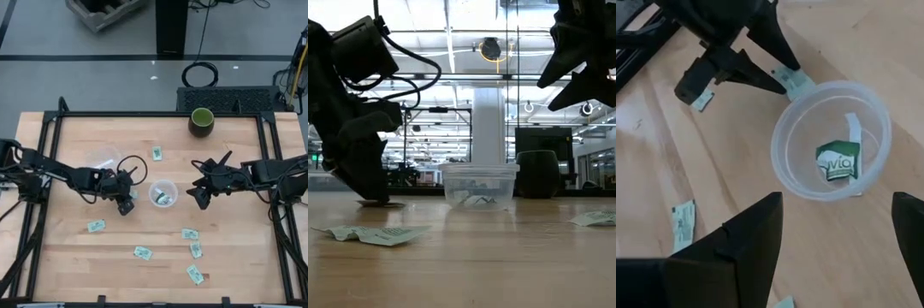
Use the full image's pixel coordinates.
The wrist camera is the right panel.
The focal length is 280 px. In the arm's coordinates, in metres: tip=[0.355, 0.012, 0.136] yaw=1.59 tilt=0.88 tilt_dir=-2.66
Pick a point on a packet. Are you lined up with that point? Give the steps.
Packet: pixel (836, 161)
Spot straight below the gripper: (905, 239)
Offset right in the picture ≈ -0.054 m
Offset up in the picture ≈ 0.075 m
Picture right, in the arm's axes = (cos(yaw), sin(yaw)) = (cos(1.59), sin(1.59)) = (-0.019, 1.000)
Picture up, in the arm's axes = (-sin(yaw), cos(yaw)) = (-1.000, -0.019)
Move = offset right × picture right + offset up × picture up = -0.054 × (-0.019, 1.000) + 0.075 × (-1.000, -0.019) = (-0.074, -0.055) m
New position = tip + move = (0.355, 0.012) + (-0.074, -0.055) = (0.281, -0.043) m
Length of the move = √((-0.074)² + (-0.055)²) = 0.092 m
Lined up (within 0.02 m)? 0.092 ≥ 0.02, so no
